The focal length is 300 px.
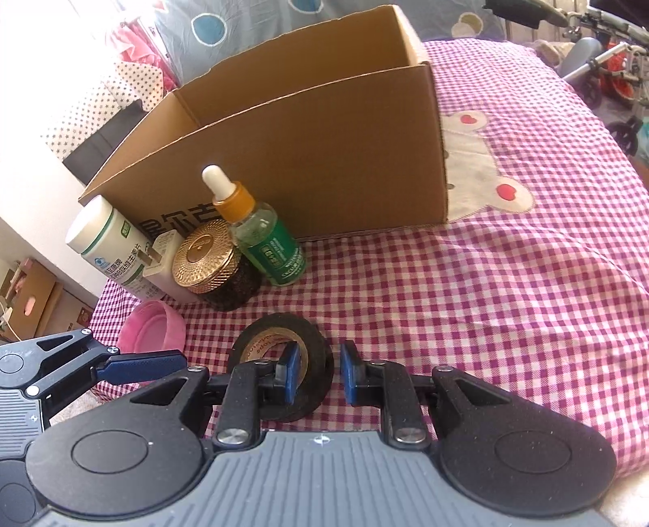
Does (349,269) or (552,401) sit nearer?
(552,401)

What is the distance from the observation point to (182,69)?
1279 millimetres

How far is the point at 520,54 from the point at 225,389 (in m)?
0.509

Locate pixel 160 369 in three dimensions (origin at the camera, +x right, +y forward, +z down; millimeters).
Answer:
(-91, 148, 52)

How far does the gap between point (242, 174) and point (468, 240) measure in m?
0.143

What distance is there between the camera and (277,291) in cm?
20.3

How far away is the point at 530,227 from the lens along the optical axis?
6.15 inches

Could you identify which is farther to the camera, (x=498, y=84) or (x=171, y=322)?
(x=498, y=84)

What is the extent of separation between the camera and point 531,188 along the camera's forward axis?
0.173 metres

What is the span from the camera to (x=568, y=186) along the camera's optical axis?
0.161 m

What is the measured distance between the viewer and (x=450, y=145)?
0.223 metres

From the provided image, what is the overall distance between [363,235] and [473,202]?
0.264ft

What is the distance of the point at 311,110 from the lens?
0.419 feet

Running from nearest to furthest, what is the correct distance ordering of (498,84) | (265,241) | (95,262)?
(265,241) < (95,262) < (498,84)

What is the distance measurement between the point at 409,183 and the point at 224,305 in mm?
144

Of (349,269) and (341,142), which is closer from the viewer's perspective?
(341,142)

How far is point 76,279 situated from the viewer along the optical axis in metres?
0.725

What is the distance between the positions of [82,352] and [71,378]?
3.2 cm

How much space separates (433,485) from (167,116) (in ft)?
1.347

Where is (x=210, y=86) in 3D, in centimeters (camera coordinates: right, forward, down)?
(-13.8, 30.3, -23.4)

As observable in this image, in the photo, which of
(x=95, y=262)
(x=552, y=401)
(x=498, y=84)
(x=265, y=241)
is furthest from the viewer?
(x=498, y=84)

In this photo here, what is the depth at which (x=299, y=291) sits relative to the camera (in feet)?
0.642

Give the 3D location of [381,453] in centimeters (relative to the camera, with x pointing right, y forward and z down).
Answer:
(1.2, 5.3, 3.6)
